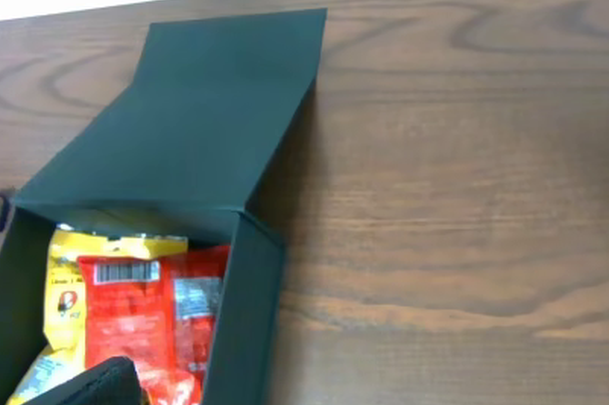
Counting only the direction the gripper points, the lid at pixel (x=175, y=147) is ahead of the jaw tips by 30.8 cm.
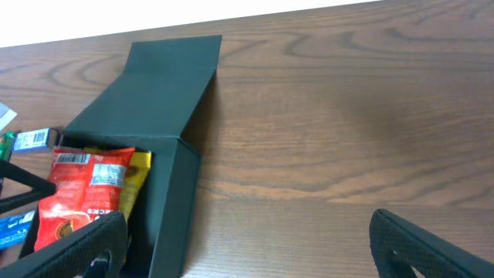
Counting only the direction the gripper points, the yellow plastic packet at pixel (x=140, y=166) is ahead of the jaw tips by 27.5 cm.
